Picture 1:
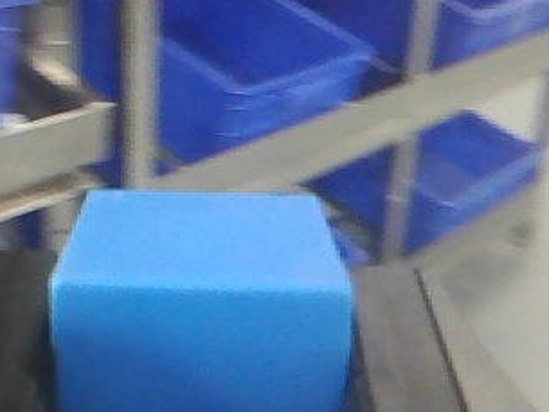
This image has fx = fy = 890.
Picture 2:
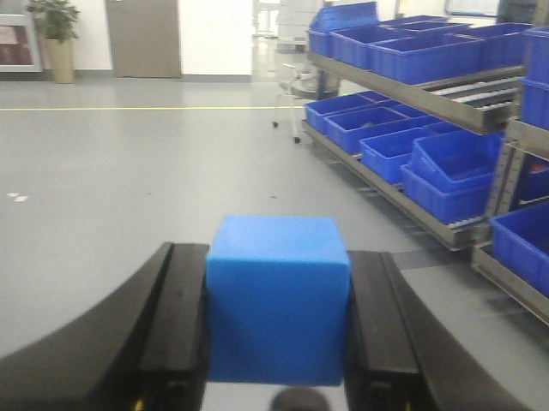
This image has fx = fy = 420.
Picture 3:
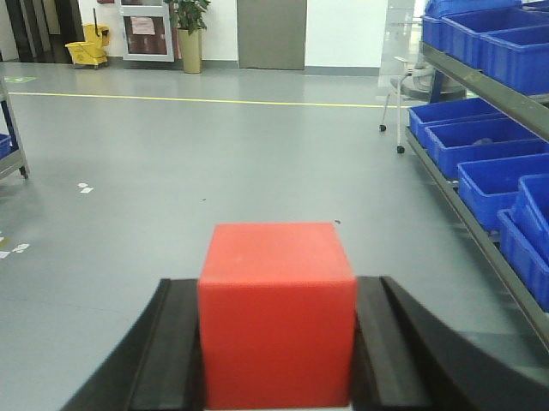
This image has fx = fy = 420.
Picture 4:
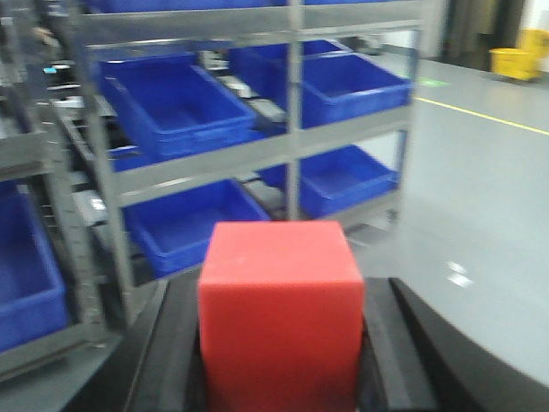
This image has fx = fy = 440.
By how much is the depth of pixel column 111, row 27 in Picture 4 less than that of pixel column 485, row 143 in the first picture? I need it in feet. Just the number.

3.6

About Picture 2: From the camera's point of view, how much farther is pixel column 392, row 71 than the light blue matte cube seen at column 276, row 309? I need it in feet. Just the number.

6.7

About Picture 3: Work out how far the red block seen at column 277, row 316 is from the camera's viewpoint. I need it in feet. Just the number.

0.3

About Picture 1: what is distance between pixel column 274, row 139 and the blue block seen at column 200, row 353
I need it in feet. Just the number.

4.0

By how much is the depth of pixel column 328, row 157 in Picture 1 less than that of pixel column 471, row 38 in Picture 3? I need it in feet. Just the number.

1.0

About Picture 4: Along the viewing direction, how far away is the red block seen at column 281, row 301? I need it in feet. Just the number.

0.3

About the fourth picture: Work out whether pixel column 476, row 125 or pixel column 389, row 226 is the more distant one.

pixel column 476, row 125

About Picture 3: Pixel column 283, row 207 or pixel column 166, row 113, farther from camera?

pixel column 166, row 113

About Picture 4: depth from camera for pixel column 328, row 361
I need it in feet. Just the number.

0.3

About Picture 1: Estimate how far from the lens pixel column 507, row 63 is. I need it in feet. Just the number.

5.9

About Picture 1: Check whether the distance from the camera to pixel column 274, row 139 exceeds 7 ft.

no

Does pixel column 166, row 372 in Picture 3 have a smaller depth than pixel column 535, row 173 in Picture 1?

yes

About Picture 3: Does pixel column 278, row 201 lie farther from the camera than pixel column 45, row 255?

yes

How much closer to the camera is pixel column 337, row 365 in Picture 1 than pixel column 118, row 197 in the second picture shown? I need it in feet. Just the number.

7.8

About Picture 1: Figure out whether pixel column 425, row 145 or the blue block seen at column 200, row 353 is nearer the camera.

blue block seen at column 200, row 353

